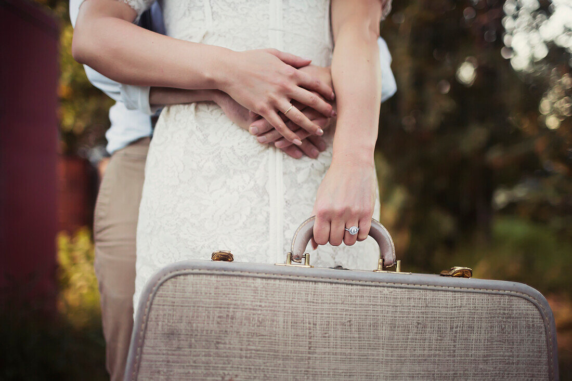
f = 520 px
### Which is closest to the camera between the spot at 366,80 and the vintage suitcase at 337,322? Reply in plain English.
Between the spot at 366,80 and the vintage suitcase at 337,322, the one more in the foreground is the vintage suitcase at 337,322.

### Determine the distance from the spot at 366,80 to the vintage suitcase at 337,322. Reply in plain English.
Taking depth into account, the spot at 366,80 and the vintage suitcase at 337,322 are 0.361 meters apart.

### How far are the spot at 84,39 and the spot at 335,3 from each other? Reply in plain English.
The spot at 335,3 lies at a distance from the spot at 84,39 of about 0.406 meters.

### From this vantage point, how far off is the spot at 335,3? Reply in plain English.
The range from the camera to the spot at 335,3 is 0.866 meters.

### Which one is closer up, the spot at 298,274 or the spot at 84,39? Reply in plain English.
In the depth comparison of the spot at 298,274 and the spot at 84,39, the closer one is the spot at 298,274.

